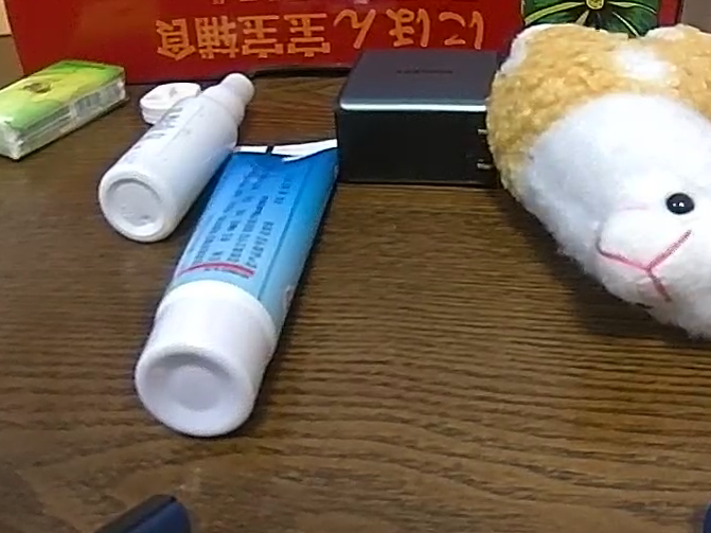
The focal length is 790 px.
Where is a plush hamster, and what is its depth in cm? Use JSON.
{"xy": [662, 191], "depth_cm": 18.1}
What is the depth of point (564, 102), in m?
0.21
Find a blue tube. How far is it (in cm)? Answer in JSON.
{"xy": [238, 286], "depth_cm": 17.9}
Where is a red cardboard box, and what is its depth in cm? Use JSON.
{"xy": [281, 11], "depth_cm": 32.5}
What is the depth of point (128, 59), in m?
0.34
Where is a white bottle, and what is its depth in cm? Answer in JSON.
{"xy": [180, 170], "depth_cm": 23.8}
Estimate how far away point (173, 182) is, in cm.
23.4
